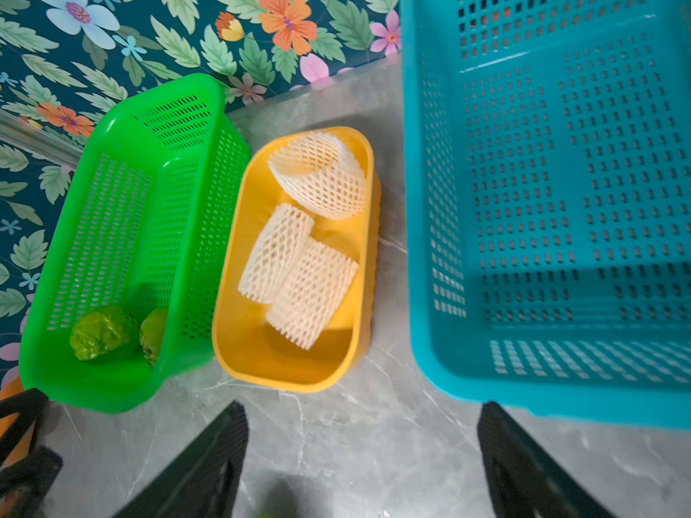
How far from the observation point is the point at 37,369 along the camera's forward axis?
0.36m

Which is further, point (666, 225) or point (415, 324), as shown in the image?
point (666, 225)

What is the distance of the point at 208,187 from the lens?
333mm

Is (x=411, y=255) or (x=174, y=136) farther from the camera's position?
(x=174, y=136)

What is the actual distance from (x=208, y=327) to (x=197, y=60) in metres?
0.36

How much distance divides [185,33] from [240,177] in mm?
189

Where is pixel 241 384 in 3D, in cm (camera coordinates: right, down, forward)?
(-12.3, 14.0, 35.5)

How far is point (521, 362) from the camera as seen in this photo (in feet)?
0.62

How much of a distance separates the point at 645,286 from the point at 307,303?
0.950ft

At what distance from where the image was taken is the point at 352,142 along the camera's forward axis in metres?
0.30

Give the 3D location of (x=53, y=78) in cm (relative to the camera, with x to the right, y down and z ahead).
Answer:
(-47.7, -27.4, 48.2)

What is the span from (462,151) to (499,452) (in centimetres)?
28.6

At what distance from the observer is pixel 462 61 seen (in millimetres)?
316

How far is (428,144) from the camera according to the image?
0.23 metres

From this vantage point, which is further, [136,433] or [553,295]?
[136,433]

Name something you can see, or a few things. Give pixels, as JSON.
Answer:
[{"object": "cream foam mesh nets", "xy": [302, 269]}]

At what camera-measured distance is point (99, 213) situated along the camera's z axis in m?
0.44

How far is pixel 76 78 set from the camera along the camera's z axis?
0.48 metres
